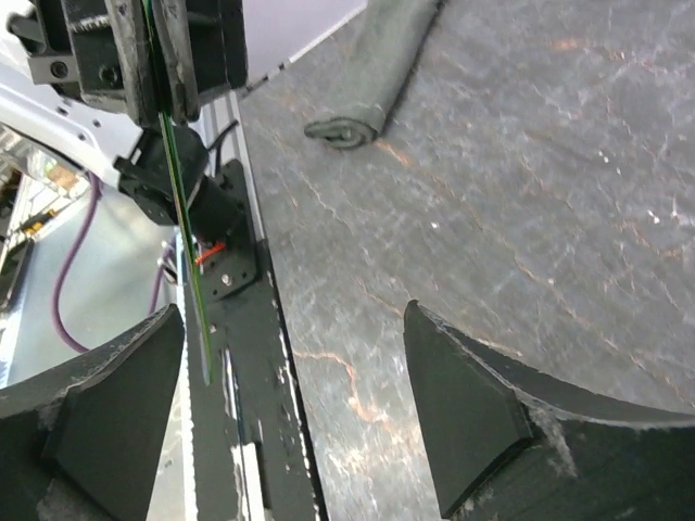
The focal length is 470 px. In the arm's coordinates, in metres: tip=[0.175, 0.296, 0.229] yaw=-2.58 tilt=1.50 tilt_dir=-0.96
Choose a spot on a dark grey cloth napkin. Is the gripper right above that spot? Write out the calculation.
Dark grey cloth napkin: pixel (349, 119)
Spot straight below the gripper: (472, 448)
Error right in the image ≈ -0.052 m
Error up in the image ≈ 0.321 m
Image right, in the arm's axes = (cos(yaw), sin(yaw)) = (cos(-2.58), sin(-2.58)) = (-0.846, -0.533)
Image up, in the arm's axes = (-sin(yaw), cos(yaw)) = (0.533, -0.846)
Move = error right × image right + error up × image up = -0.052 × (-0.846, -0.533) + 0.321 × (0.533, -0.846) = (0.215, -0.244) m
New position = tip + move = (0.175, 0.296) + (0.215, -0.244) = (0.390, 0.052) m
Length of the move = √(0.215² + (-0.244)²) = 0.325 m
Lined up (within 0.02 m)? 0.325 ≥ 0.02, so no
